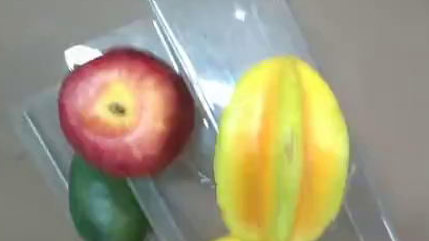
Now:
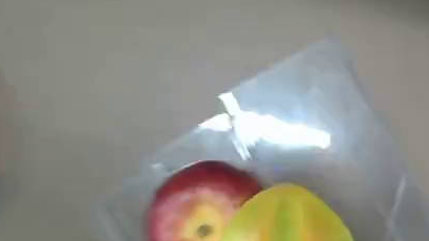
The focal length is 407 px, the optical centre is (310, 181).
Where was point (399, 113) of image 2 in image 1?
[336, 46]
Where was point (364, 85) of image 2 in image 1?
[303, 15]
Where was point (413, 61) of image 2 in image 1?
out of view
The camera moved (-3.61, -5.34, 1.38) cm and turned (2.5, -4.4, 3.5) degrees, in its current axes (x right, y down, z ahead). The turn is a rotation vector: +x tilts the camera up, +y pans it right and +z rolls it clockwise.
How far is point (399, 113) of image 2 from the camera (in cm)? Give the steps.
Match in image 1: (336, 46)
Lens distortion: small
Corrected for the turn = (336, 46) rotated by (-2.5, 4.4, -3.5) degrees = (359, 62)
Disparity in y = 62 − 113 = -51 px
Pixels from centre = 62 − 181 = -119 px
Depth = (focal length × move down − pixels from centre × move ahead) / disparity = (407 × (-5.34) − (-119) × 1.38) / (-51) = (-2173.38 − (-164.22)) / (-51) = -2009.16 / (-51) = 39.4 cm
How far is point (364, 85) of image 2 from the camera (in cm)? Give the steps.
Match in image 1: (303, 15)
Lens distortion: small
Corrected for the turn = (303, 15) rotated by (-2.5, 4.4, -3.5) degrees = (325, 35)
Disparity in y = 35 − 85 = -50 px
Pixels from centre = 35 − 181 = -146 px
Depth = (focal length × move down − pixels from centre × move ahead) / disparity = (407 × (-5.34) − (-146) × 1.38) / (-50) = (-2173.38 − (-201.48)) / (-50) = -1971.9 / (-50) = 39.4 cm
